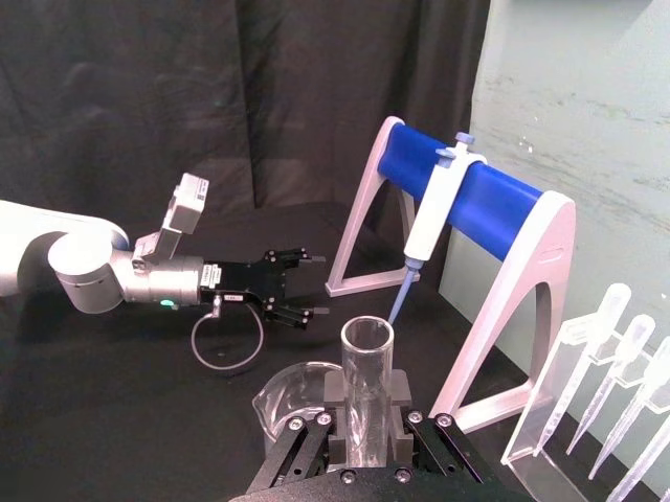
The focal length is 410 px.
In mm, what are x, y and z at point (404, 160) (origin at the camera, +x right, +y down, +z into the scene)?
(88, -114, 514)

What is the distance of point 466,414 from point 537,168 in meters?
0.535

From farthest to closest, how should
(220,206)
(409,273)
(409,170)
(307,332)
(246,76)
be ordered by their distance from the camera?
(220,206) → (246,76) → (307,332) → (409,170) → (409,273)

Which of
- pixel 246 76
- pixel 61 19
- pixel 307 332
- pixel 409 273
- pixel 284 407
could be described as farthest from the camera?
pixel 246 76

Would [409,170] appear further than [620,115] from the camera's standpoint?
No

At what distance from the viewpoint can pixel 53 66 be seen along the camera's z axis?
651 mm

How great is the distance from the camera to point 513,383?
521mm

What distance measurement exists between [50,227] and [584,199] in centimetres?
79.7

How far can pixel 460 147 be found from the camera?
0.405 m

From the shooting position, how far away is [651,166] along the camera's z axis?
61.2cm

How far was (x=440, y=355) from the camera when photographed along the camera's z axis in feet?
1.837

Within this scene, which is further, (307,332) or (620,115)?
(620,115)

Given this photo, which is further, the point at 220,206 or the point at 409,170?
the point at 220,206

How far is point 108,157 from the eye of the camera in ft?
2.463

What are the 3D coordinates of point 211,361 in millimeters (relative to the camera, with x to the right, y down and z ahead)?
(-154, 138, 518)

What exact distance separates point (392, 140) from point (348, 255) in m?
0.185

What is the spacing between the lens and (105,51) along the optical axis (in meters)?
0.664

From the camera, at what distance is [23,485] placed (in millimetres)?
377

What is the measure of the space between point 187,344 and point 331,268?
10.78 inches

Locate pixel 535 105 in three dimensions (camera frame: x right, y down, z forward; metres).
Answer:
(0.379, -0.277, 0.770)

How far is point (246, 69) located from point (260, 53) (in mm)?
38

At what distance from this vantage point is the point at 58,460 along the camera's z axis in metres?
0.397

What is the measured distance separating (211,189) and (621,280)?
2.541ft
